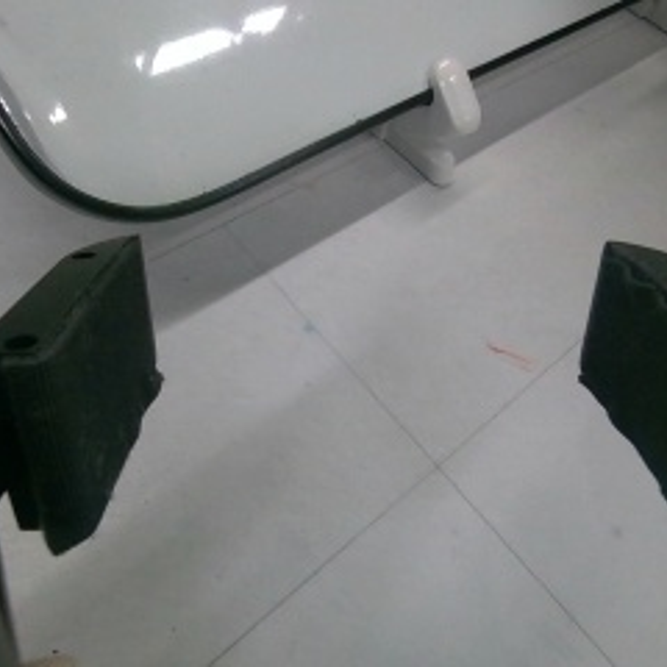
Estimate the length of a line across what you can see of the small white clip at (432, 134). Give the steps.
True span ≈ 3.2 cm
Edges: (409, 163), (471, 88)
Apparent span = √((471 - 409)² + (163 - 88)²) = 97 px
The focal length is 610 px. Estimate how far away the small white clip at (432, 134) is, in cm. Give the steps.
Distance = focal length × true span / apparent span = 610 × 3.2 / 97 = 20.1 cm
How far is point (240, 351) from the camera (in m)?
0.160
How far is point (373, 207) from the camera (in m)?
0.195
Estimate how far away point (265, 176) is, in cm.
15.3
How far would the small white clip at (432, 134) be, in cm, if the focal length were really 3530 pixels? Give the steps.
Distance = focal length × true span / apparent span = 3530 × 3.2 / 97 = 116.5 cm
